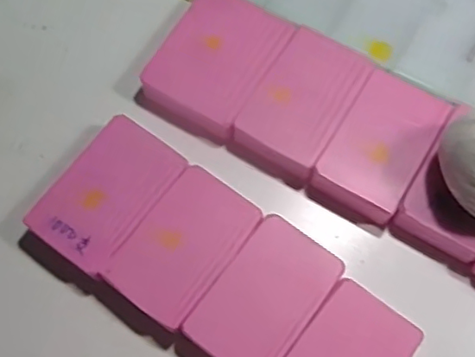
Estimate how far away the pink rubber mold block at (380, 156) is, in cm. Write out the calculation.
Endpoints: (412, 85), (345, 206)
True span: about 6.8 cm
Span in pixels = sqrt((412 - 345)^2 + (206 - 85)^2) = 138 px
Focal length: about 590 px
Distance from the camera = focal length * true span / span in pixels = 590 * 6.8 / 138 = 29.1 cm
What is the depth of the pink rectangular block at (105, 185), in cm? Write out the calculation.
Endpoints: (152, 133), (56, 251)
True span: about 7.3 cm
Span in pixels = sqrt((152 - 56)^2 + (251 - 133)^2) = 152 px
Distance from the camera = focal length * true span / span in pixels = 590 * 7.3 / 152 = 28.3 cm
